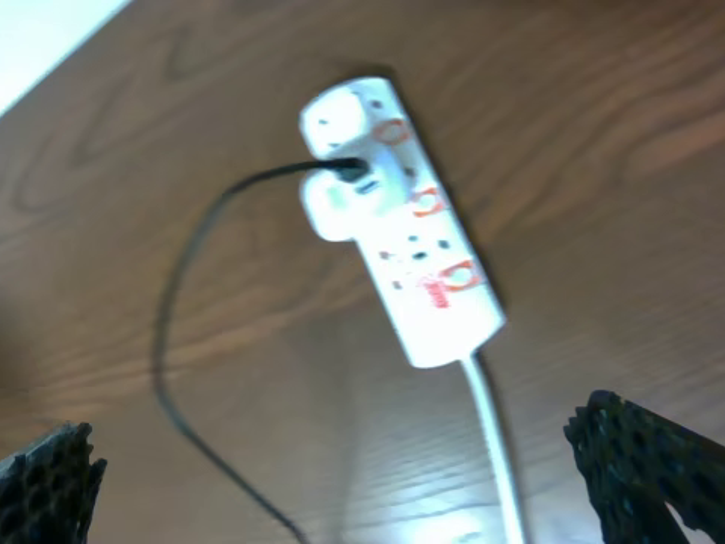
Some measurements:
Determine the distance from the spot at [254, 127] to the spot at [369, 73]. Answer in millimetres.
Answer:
104 millimetres.
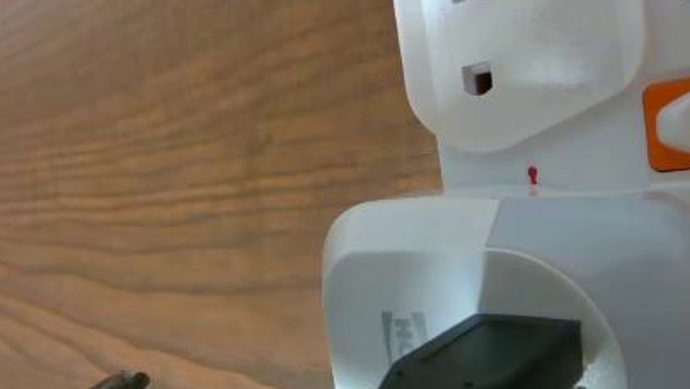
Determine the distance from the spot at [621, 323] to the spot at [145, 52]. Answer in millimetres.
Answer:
200 millimetres.
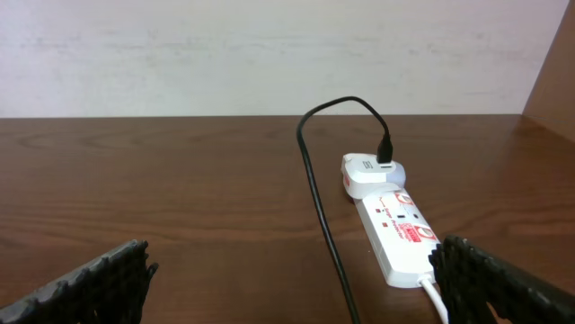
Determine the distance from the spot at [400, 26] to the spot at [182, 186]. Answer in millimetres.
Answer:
476 millimetres.
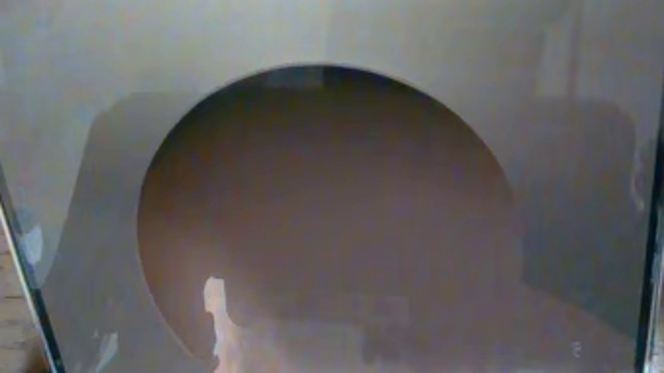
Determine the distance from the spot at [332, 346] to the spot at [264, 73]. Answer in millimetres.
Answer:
38 millimetres.
